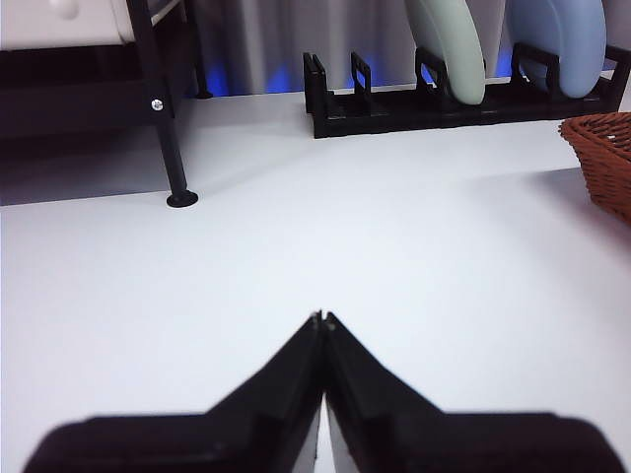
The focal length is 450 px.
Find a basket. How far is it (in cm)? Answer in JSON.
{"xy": [598, 138], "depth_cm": 35.7}
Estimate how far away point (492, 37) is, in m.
0.731
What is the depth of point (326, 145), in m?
0.528
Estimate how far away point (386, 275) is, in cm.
31.6
